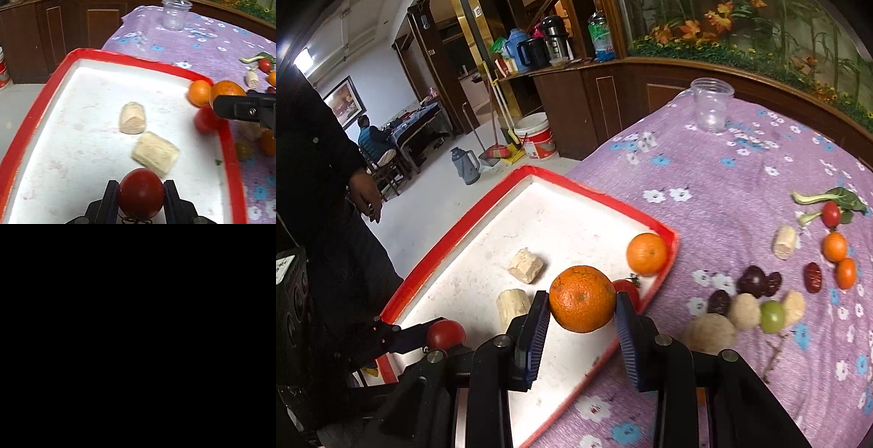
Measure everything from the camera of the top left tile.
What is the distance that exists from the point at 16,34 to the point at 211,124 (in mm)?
1496

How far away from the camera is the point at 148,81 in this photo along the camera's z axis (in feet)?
0.866

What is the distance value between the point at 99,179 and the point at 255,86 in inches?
12.52

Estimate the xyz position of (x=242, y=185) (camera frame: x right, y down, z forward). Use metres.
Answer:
(0.096, 0.065, 0.144)

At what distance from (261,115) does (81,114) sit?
17.4 cm

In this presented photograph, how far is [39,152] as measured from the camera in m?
0.163

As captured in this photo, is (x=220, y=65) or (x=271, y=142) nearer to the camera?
(x=271, y=142)

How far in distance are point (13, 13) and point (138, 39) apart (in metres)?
1.225

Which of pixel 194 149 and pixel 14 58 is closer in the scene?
pixel 194 149

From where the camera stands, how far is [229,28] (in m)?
0.577

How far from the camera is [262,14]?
3.546 ft

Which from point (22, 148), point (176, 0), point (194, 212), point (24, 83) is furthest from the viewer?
point (24, 83)

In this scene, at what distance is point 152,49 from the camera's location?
367mm

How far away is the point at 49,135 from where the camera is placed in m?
0.178

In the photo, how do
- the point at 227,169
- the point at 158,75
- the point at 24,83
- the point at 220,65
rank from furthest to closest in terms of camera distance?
1. the point at 24,83
2. the point at 220,65
3. the point at 158,75
4. the point at 227,169

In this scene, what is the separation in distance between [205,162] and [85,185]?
125mm

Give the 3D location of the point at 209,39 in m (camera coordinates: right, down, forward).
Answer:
(0.189, -0.200, 0.456)

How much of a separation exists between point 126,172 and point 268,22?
157.0 cm

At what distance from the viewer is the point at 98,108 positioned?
213mm

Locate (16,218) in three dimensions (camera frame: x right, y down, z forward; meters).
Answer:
(-0.104, 0.085, 0.114)

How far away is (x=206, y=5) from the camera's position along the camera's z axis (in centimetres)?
107.7

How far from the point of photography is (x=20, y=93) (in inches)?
54.21

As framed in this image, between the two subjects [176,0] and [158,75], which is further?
[176,0]
